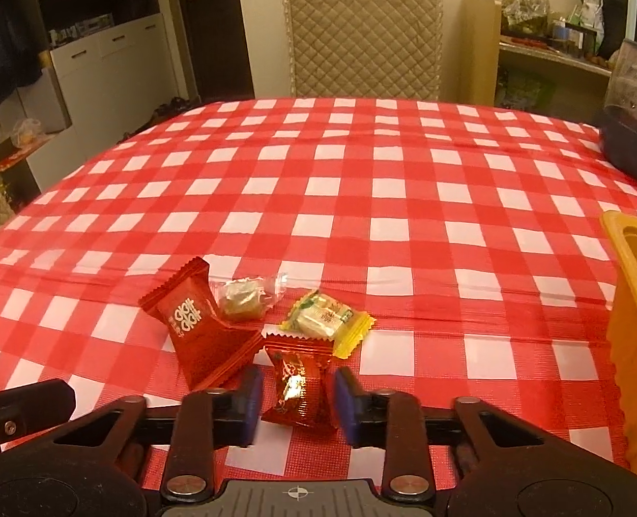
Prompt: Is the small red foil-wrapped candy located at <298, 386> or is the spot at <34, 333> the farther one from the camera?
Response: the spot at <34, 333>

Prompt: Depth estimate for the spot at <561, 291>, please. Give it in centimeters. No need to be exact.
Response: ~21 centimeters

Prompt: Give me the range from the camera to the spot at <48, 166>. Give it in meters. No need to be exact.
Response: ~1.63 meters

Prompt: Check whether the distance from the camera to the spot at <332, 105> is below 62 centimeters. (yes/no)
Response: yes

